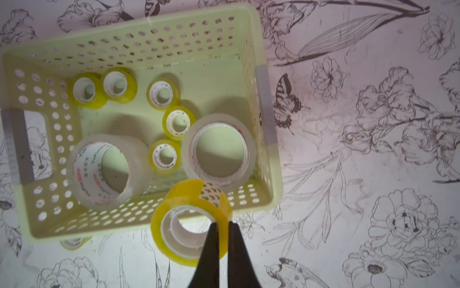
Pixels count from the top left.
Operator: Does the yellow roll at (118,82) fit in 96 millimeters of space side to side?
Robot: Yes.
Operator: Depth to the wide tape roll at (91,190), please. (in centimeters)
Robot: 22.7 centimeters.
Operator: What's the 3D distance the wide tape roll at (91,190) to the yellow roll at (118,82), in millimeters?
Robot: 156 millimeters.
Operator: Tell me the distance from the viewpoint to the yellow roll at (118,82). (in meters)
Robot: 0.259 meters.
